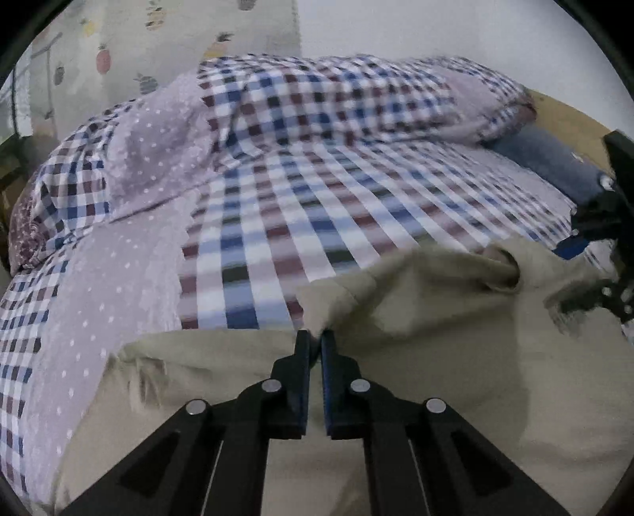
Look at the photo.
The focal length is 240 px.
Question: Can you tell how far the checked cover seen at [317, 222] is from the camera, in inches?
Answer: Its depth is about 11 inches.

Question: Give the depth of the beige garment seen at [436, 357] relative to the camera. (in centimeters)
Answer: That's 14 centimeters.

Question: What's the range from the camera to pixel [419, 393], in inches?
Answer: Pixel [419, 393] sits about 5 inches away.

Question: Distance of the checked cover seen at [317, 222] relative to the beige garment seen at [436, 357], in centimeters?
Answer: Around 19 centimeters.

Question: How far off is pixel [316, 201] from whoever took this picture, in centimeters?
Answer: I'd say 30 centimeters.

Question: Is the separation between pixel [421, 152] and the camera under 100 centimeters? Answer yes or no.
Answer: Yes.

